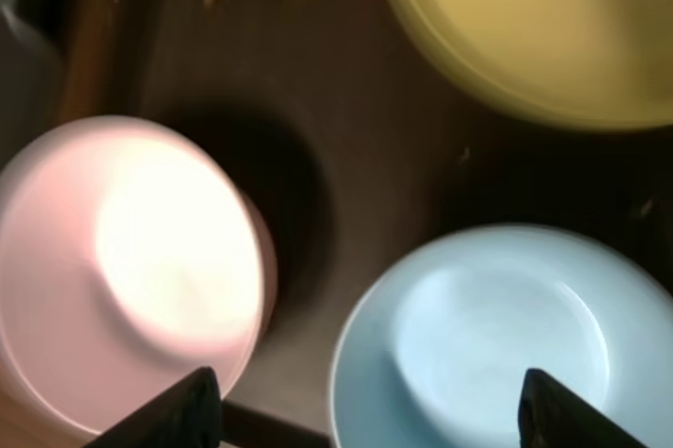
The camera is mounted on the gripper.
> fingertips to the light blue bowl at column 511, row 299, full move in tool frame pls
6.1 cm to the right / 3.4 cm down / 9.8 cm forward
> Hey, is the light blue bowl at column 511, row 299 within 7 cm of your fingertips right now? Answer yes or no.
no
